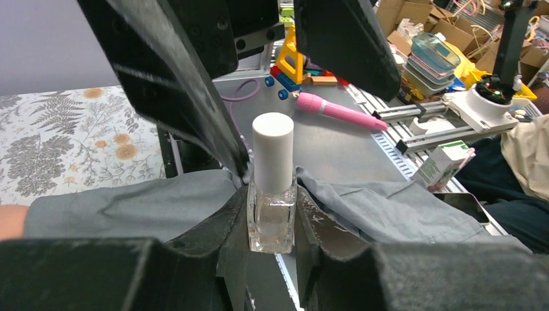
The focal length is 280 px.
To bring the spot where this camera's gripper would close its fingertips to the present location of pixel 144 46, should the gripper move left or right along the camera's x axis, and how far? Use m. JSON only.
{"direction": "left", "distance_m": 0.052}

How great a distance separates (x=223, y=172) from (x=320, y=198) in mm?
172

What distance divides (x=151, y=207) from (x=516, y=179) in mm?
890

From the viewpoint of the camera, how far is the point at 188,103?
97 mm

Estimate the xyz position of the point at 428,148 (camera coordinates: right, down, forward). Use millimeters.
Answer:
(380, -24, 689)

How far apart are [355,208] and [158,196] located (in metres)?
0.321

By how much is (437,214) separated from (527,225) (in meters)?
0.313

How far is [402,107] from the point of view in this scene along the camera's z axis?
75.3 cm

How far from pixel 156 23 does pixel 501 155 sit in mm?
977

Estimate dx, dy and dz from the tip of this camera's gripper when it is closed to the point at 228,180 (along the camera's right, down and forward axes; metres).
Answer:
(-0.077, 0.018, 0.318)

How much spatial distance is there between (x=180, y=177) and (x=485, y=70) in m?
3.159

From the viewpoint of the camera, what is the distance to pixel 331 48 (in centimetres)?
13.2

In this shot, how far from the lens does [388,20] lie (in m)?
2.725

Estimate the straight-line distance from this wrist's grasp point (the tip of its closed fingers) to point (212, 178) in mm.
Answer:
339

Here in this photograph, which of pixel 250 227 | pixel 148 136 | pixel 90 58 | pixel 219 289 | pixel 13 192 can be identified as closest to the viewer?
pixel 219 289

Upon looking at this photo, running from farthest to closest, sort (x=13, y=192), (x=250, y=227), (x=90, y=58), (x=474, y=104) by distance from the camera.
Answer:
(x=474, y=104)
(x=90, y=58)
(x=13, y=192)
(x=250, y=227)

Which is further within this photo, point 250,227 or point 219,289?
point 250,227

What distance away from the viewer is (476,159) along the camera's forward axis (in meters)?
0.817

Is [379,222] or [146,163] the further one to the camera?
[146,163]

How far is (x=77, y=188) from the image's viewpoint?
48.1cm

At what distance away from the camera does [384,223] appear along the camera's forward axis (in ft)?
1.502

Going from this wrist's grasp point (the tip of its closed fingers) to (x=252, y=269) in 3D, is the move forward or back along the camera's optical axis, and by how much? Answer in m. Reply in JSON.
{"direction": "forward", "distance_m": 0.283}

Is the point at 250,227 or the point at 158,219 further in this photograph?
the point at 158,219

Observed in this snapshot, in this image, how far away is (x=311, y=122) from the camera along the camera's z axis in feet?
2.273

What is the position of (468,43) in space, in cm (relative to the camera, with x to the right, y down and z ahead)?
(189.9, -113.1, 271.3)

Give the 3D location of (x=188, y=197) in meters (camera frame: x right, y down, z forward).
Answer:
(-0.142, 0.063, 0.452)

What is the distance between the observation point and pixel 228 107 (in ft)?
2.243
